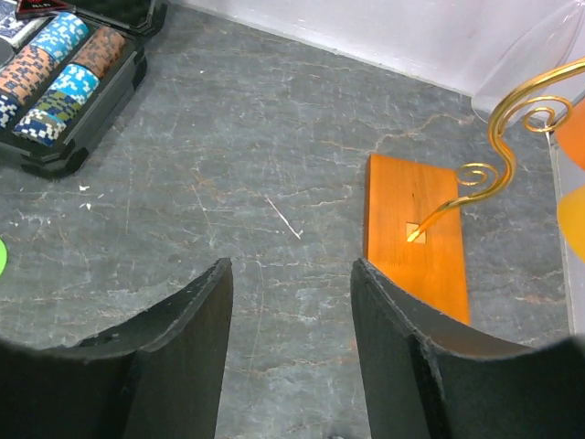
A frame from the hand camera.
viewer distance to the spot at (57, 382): 0.04 meters
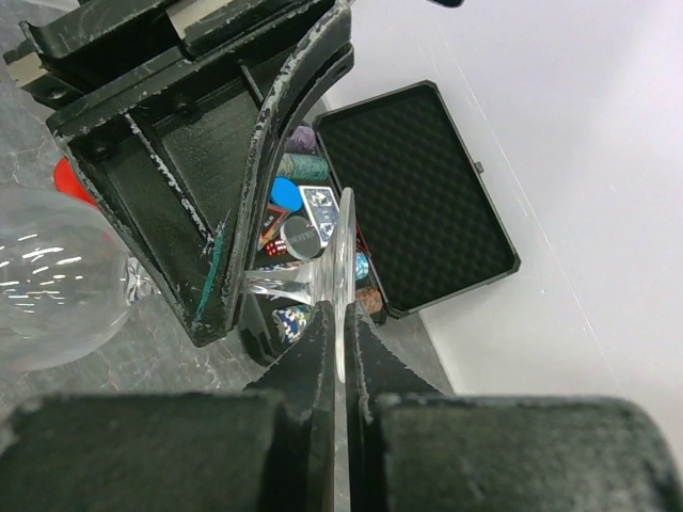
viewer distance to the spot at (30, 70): 0.12 meters
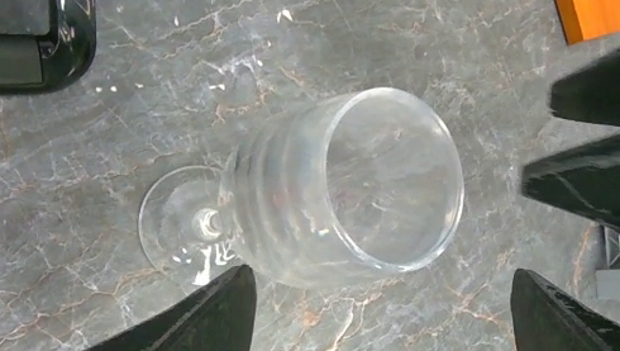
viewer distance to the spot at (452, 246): 0.42 meters
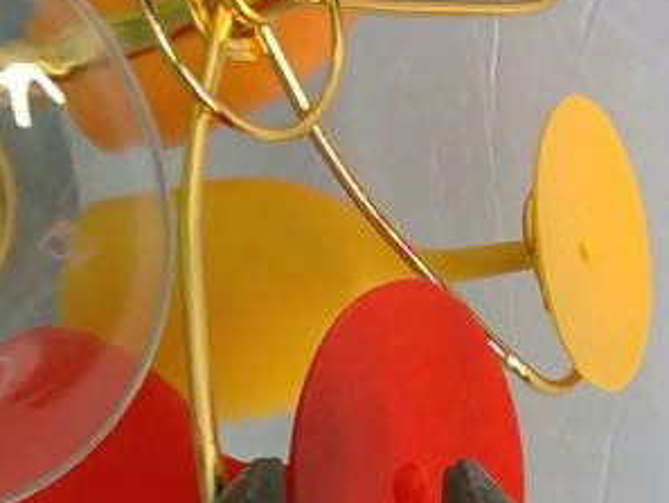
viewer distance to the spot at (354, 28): 0.49 meters
